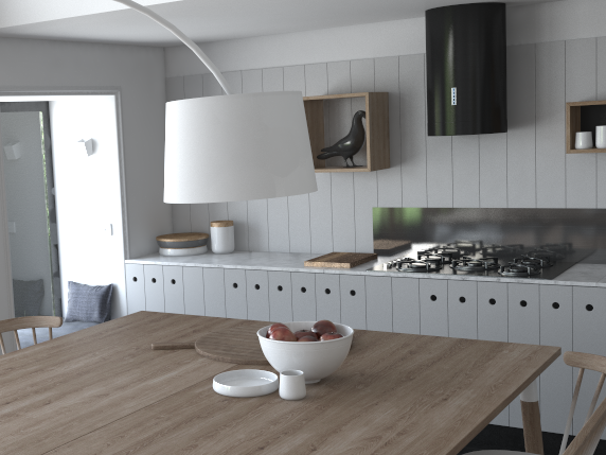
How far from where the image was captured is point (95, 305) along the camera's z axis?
607 cm

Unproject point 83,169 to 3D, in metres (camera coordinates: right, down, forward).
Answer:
(-1.47, -0.39, 6.14)

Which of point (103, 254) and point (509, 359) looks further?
point (103, 254)

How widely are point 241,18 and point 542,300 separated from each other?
82.7 inches

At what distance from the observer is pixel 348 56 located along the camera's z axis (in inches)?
229

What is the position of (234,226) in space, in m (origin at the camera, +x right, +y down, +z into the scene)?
(-0.46, -0.01, 6.31)

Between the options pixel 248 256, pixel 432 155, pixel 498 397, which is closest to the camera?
pixel 498 397

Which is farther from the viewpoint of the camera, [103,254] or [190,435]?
[103,254]

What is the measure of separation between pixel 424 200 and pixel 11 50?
2556 mm

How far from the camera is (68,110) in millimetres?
6141

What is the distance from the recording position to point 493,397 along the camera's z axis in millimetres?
2924

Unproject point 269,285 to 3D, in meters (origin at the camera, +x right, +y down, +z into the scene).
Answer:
(-0.20, 0.35, 5.58)

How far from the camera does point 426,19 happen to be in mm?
5229

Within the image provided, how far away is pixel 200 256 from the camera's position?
6.13m

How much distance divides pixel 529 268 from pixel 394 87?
1391 millimetres

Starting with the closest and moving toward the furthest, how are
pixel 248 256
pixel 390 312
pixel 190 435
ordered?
pixel 190 435 < pixel 390 312 < pixel 248 256

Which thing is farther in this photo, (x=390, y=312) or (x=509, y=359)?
(x=390, y=312)

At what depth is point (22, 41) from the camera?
517cm

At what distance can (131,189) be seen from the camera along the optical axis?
6.11 metres

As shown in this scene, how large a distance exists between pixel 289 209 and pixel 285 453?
12.2ft

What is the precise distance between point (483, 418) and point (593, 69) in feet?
9.84

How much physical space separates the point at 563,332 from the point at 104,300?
284 cm

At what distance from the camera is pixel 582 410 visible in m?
4.87
